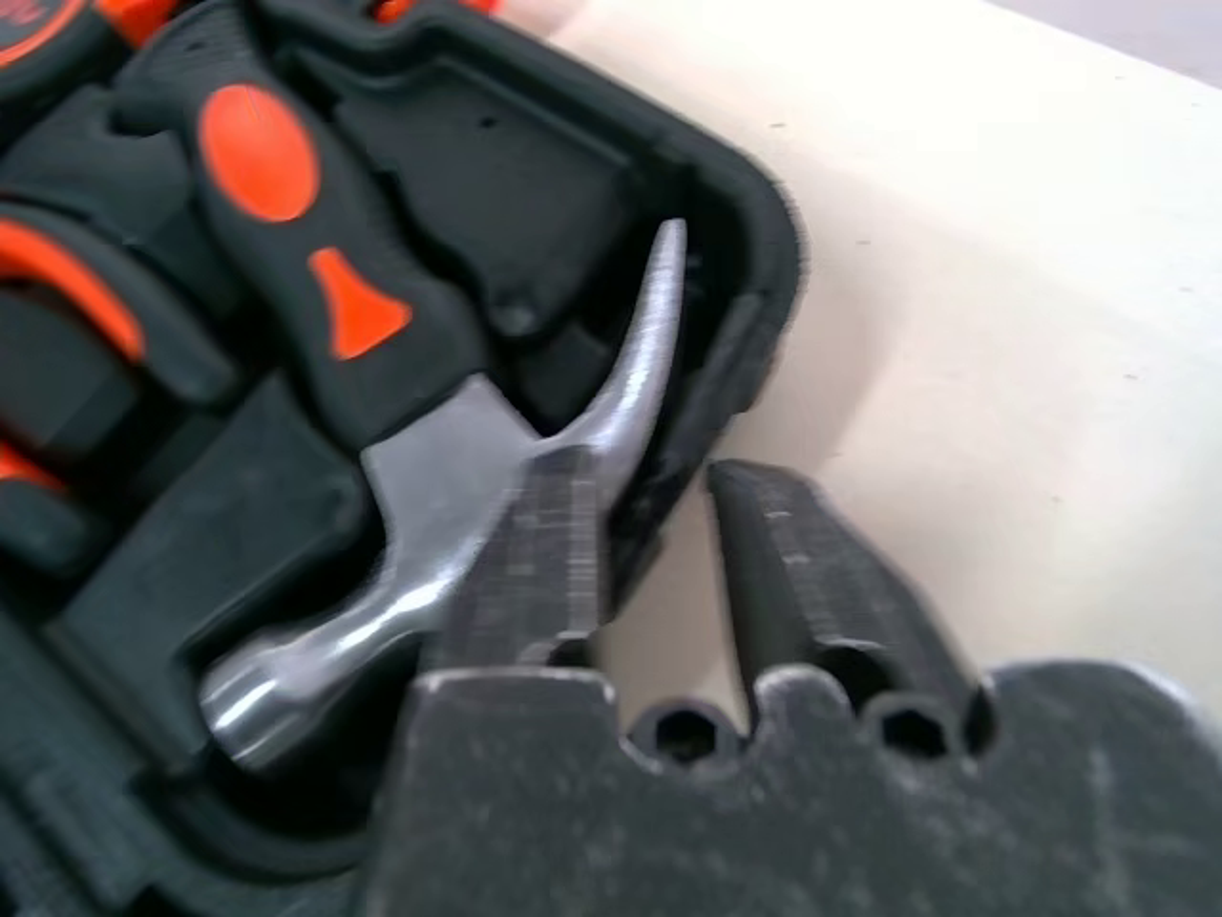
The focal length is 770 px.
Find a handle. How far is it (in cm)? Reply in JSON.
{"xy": [384, 339], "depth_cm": 12.9}
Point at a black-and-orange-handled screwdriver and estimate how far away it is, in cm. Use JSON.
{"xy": [48, 533], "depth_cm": 12.0}
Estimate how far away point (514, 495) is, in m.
0.095
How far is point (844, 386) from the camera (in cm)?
12.9
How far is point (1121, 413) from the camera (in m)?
0.118
